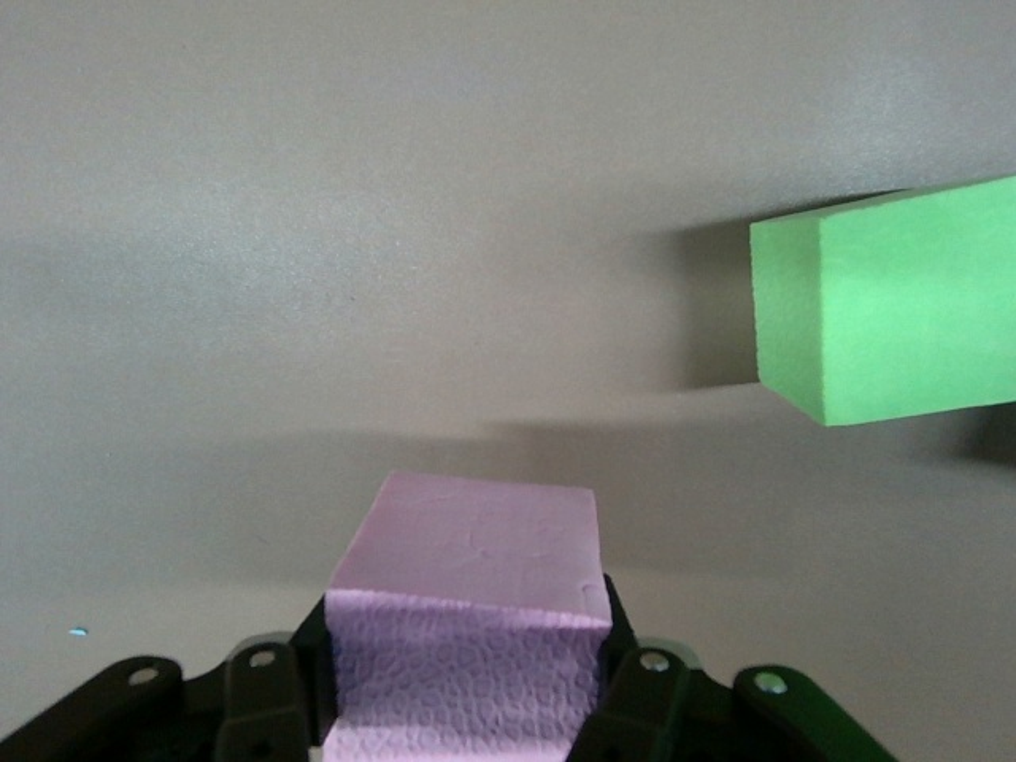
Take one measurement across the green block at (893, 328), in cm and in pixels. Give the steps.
Physical size ~ 6.1 cm
Edge pixels: (876, 197), (905, 415)
Size in the image = sqrt((905 - 876)**2 + (415 - 197)**2) = 220 px
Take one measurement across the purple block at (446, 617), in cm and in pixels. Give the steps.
Physical size ~ 5.8 cm
Edge pixels: (327, 617), (610, 617)
Size in the image = 610 - 327 = 283 px
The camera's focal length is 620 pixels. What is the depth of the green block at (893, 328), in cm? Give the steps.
Depth = focal length * physical size / size in the image = 620 * 6.1 / 220 = 17.2 cm
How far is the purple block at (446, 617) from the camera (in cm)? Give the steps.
Depth = focal length * physical size / size in the image = 620 * 5.8 / 283 = 12.7 cm
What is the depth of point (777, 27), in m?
0.20
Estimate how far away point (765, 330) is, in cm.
21.5
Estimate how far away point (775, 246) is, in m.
0.20
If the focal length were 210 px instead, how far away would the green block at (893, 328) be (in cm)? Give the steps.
Depth = focal length * physical size / size in the image = 210 * 6.1 / 220 = 5.8 cm
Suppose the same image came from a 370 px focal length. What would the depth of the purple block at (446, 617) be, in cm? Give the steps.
Depth = focal length * physical size / size in the image = 370 * 5.8 / 283 = 7.6 cm
